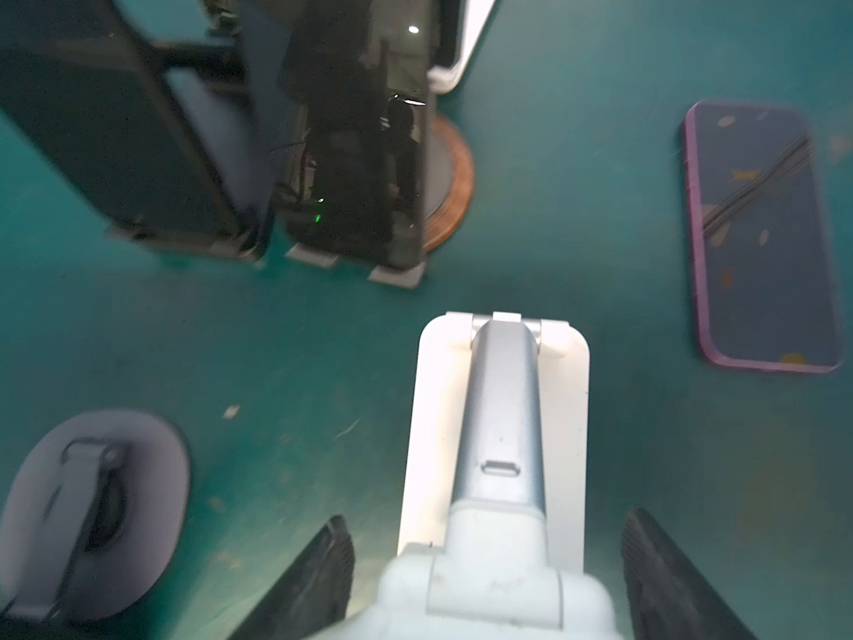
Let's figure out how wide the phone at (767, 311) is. 82 millimeters
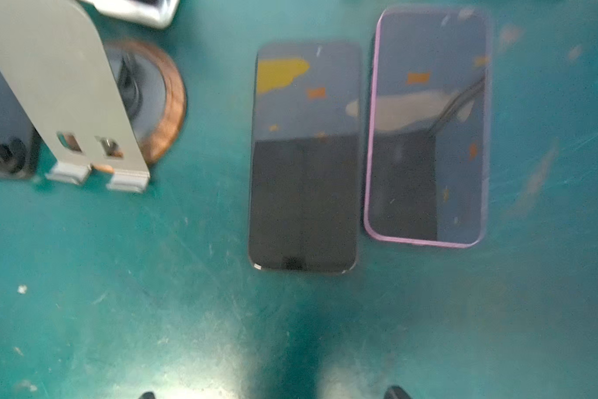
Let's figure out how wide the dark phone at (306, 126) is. 71 millimeters
